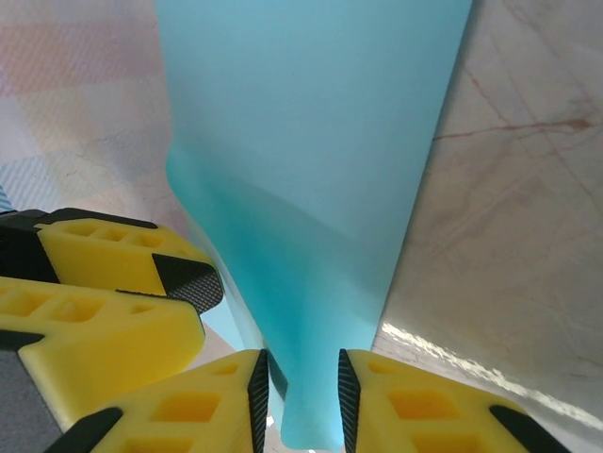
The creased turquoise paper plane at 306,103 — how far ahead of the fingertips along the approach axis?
26mm.
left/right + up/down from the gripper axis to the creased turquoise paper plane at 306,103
Right: 1mm, up: 60mm.
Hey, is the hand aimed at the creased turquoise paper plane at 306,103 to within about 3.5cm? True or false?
False.
